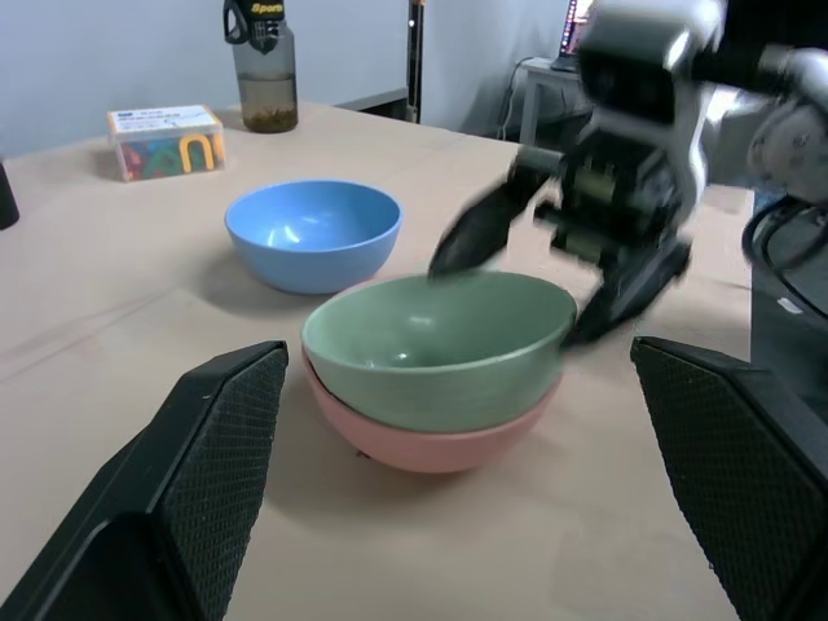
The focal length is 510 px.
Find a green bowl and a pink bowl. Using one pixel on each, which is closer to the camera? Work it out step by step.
Green bowl: at (463, 369), depth ≈ 19.7 cm
Pink bowl: at (432, 453), depth ≈ 22.2 cm
Compare the depths: 19.7 < 22.2
Closer to the camera: green bowl
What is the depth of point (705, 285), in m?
0.428
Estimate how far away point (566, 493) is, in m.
0.255
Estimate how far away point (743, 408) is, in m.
0.069
